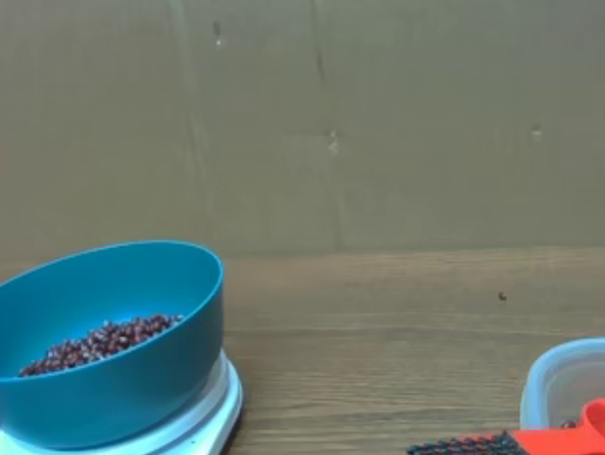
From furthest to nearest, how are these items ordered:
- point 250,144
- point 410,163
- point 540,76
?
1. point 250,144
2. point 410,163
3. point 540,76

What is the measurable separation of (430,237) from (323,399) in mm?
260

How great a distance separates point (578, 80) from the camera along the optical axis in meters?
0.541

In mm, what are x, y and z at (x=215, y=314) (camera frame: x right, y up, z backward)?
(-50, -52, -369)

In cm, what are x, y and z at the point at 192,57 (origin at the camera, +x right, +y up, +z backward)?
(-10.7, 16.6, -63.6)

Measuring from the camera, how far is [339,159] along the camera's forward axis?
2.063 ft

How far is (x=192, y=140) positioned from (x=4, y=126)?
227 millimetres

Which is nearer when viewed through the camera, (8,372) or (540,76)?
(8,372)

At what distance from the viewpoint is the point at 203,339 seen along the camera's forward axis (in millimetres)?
355

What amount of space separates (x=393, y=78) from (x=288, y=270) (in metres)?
0.211

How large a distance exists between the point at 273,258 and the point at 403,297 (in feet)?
0.574

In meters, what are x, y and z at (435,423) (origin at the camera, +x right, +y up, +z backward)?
(0.083, -0.122, -0.380)

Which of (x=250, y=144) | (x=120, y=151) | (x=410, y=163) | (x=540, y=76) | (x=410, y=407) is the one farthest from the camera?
(x=120, y=151)

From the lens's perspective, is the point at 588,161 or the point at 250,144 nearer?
the point at 588,161

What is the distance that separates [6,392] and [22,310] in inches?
5.11

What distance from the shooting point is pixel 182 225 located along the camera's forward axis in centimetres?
70.6

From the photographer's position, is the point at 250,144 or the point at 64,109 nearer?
the point at 250,144

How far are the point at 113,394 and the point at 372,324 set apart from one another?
0.789 ft

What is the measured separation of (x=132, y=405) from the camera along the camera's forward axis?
332 mm

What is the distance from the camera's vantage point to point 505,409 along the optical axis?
38.1 centimetres

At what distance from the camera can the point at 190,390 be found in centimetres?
35.8

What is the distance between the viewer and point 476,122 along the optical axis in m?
0.578

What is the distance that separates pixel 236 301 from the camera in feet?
1.932
